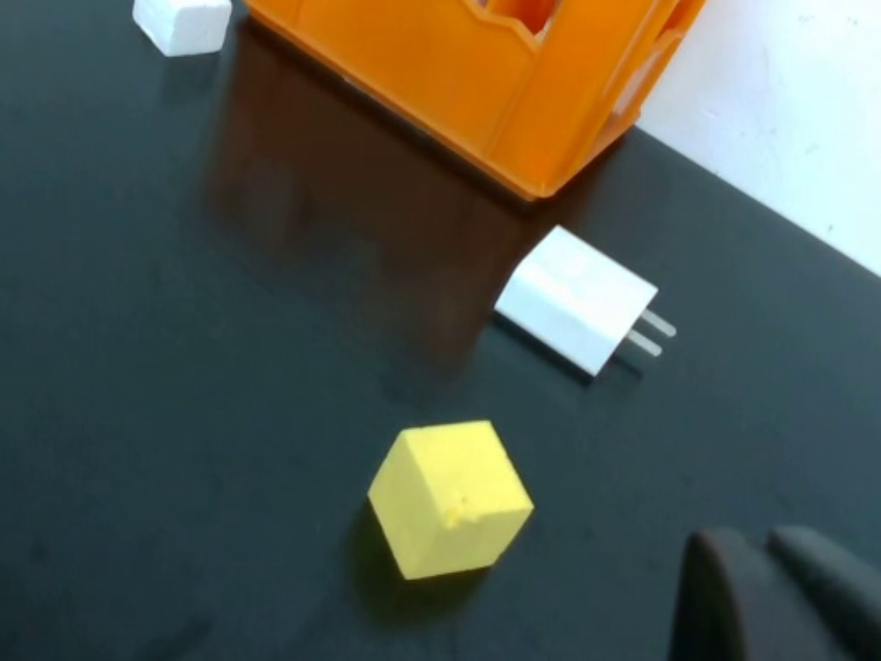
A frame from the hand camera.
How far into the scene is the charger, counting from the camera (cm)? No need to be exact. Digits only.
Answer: 44
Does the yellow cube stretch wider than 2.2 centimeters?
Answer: yes
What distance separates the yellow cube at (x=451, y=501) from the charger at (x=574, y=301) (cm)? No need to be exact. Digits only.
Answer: 14
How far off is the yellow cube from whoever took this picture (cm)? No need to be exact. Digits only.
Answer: 33
